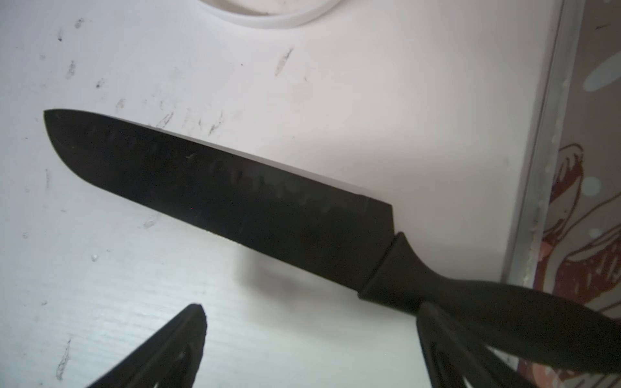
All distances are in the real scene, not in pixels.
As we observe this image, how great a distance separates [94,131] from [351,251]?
153 mm

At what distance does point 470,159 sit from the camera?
118 millimetres

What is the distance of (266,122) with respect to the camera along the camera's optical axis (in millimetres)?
121

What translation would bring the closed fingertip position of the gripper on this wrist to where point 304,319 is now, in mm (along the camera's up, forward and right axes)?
(-13, 22, -3)

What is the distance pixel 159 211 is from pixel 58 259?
6.4 centimetres

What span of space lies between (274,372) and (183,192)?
0.103 m

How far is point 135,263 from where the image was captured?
0.394 feet

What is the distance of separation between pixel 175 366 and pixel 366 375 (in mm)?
93

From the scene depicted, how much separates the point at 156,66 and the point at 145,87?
0.012 metres

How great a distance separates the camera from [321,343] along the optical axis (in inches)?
4.60

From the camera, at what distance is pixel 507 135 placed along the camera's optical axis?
0.388 feet

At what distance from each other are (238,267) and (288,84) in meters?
0.098

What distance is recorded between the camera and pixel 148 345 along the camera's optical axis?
0.069 m

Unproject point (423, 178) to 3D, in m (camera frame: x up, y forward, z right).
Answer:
(0.008, 0.118, 0.062)

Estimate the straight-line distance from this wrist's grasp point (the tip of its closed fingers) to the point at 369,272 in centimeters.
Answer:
3.5

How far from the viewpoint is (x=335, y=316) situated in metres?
0.117

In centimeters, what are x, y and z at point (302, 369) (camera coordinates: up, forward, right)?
(-8.8, 11.7, -0.4)

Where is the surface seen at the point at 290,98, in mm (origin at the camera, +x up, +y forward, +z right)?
(49, 121, -10)

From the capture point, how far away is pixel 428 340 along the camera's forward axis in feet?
0.289

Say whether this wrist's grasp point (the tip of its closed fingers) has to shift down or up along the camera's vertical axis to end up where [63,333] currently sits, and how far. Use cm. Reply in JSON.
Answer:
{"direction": "down", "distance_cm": 2.2}

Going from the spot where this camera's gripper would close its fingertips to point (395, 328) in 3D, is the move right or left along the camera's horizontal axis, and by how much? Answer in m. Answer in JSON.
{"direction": "right", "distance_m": 0.046}

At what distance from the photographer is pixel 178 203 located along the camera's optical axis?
0.383 ft
